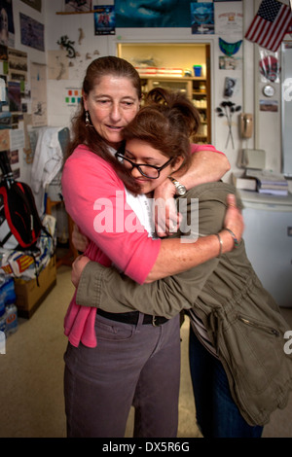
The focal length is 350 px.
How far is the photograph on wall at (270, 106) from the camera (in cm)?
289.3
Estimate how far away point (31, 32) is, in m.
2.822
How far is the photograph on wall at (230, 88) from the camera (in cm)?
293.9
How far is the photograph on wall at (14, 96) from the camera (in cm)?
263.8
